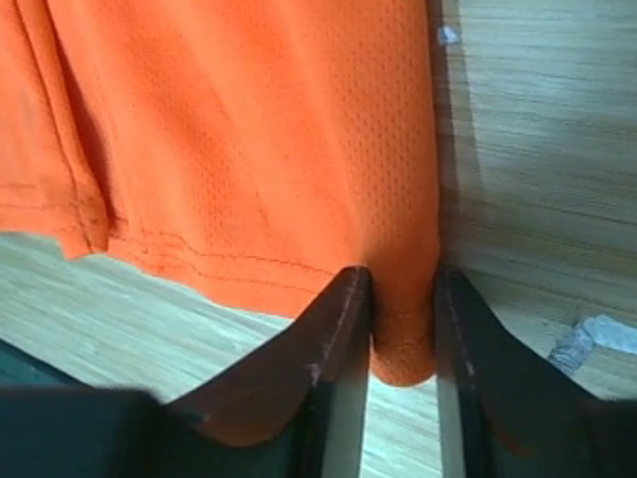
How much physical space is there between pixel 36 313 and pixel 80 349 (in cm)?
2.8

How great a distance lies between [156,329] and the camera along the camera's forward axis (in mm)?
247

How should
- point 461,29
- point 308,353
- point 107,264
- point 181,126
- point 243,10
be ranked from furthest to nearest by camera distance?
point 107,264 > point 181,126 > point 243,10 > point 461,29 > point 308,353

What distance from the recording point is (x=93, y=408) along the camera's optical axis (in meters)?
0.037

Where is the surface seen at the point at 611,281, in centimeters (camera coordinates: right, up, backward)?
(5.1, -0.7, -12.4)

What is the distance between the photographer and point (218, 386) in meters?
0.090

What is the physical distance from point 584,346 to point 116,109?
0.121 meters

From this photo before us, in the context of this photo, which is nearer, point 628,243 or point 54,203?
point 628,243

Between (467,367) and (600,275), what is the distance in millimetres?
45

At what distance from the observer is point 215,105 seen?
0.165m

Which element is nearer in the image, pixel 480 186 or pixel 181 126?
pixel 480 186

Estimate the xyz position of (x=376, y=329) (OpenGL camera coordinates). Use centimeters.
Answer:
(1.2, -1.8, -14.9)

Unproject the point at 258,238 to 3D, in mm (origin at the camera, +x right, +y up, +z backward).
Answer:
(-13, 0, -173)

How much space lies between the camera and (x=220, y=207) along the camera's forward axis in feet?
0.578

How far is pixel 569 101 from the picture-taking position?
0.114 m

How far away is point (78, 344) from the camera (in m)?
0.295

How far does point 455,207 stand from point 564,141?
0.092ft

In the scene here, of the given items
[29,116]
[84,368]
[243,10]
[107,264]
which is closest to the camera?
[243,10]

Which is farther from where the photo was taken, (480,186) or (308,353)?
(480,186)

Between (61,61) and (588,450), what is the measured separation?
0.616ft

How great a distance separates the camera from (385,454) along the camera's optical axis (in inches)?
7.60

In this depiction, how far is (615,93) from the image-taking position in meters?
0.108
